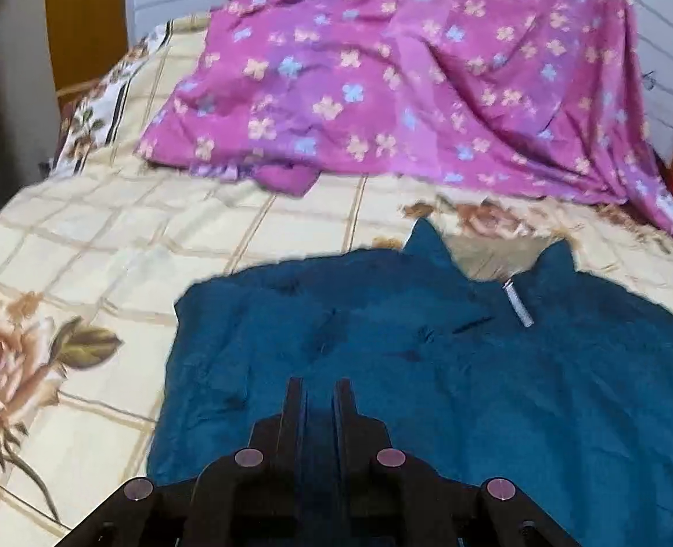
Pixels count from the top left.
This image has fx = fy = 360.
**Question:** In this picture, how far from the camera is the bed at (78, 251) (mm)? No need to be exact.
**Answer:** About 346 mm

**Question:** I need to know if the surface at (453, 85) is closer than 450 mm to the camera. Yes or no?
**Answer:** No

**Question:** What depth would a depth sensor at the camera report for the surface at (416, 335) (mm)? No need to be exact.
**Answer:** About 232 mm

